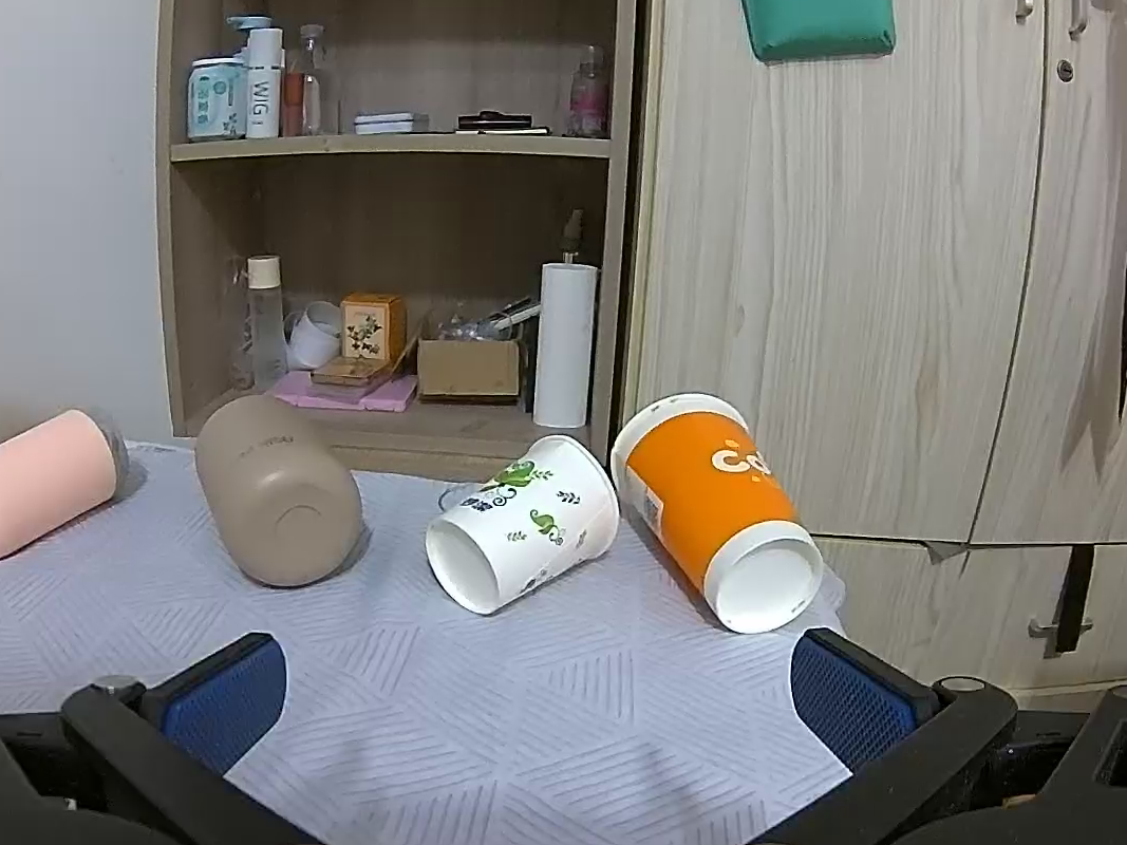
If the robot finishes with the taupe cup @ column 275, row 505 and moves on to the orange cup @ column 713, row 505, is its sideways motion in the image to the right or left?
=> Right.
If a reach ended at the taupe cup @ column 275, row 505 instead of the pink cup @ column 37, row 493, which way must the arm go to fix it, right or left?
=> Left.
